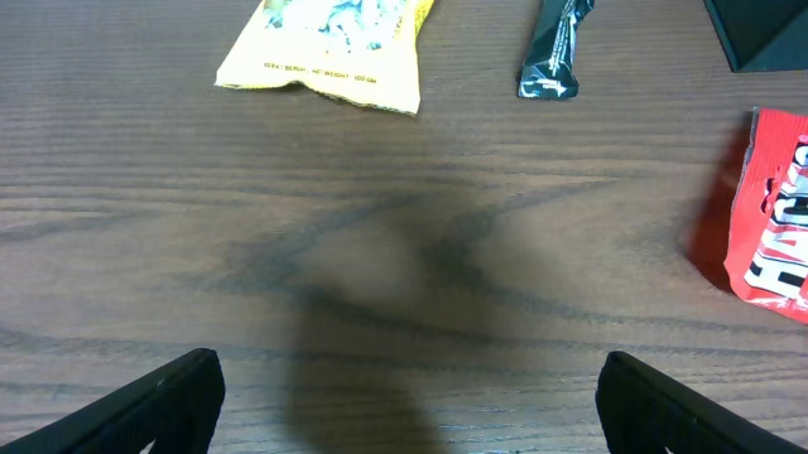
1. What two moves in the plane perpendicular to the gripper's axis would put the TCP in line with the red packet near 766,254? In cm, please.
Move 16.5 cm right and 2.0 cm down.
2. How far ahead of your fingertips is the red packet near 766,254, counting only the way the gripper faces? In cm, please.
Estimated 9.1 cm.
